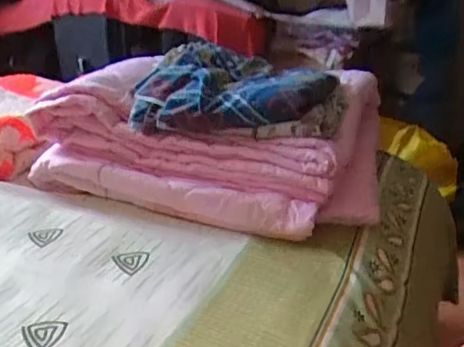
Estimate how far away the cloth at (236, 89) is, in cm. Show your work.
Edge pixels: (135, 84), (343, 95)
Real size ≈ 33.2 cm
Apparent size = sqrt((343 - 135)^2 + (95 - 84)^2) = 208 px
Focal length ≈ 480 px
Depth = focal length * real size / apparent size = 480 * 33.2 / 208 = 76.6 cm
